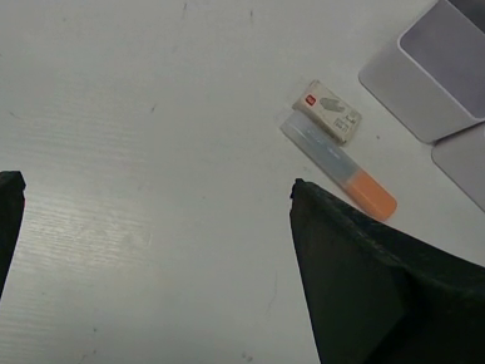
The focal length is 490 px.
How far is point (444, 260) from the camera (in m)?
0.084
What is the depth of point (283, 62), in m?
0.455
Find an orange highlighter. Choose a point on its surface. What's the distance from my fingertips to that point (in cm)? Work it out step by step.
Where the fingertips would meet: at (154, 187), depth ≈ 14.9 cm
Orange highlighter: at (303, 133), depth ≈ 42.4 cm
Ahead = object depth − fingertip depth = 42.4 − 14.9 = 27.5 cm
Right of the fingertips ≈ 11.8 cm
Down from the fingertips ≈ -1.6 cm
Straight-line distance = √(ahead² + right² + down²) = √(27.5² + 11.8² + (-1.6)²) = 30.0 cm
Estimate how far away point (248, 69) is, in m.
0.448
